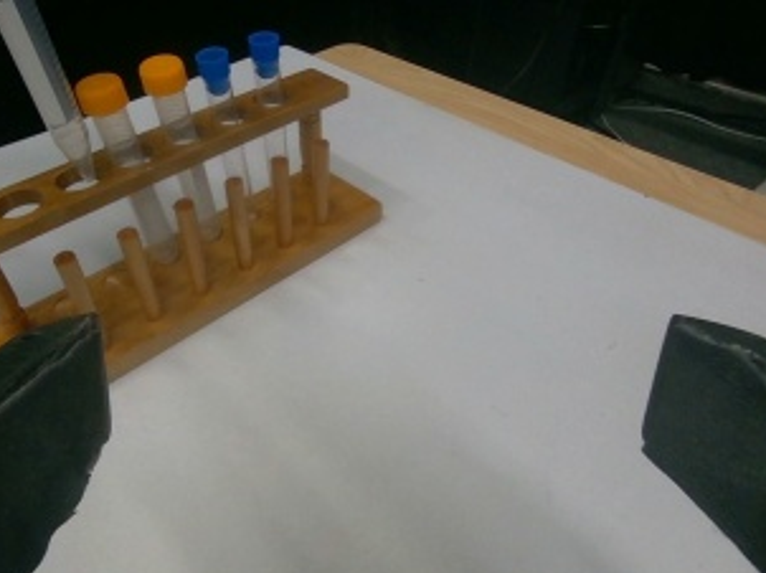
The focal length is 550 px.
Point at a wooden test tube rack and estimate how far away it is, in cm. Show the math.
Pixel: (155, 300)
Edges: (130, 168), (194, 330)
Size in the image = √((194 − 130)² + (330 − 168)²) = 174 px
Physical size ≈ 9.1 cm
Distance from the camera = focal length × physical size / size in the image = 550 × 9.1 / 174 = 28.8 cm
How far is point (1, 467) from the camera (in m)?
0.062
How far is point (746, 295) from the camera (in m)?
0.316
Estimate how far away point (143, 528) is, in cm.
22.9
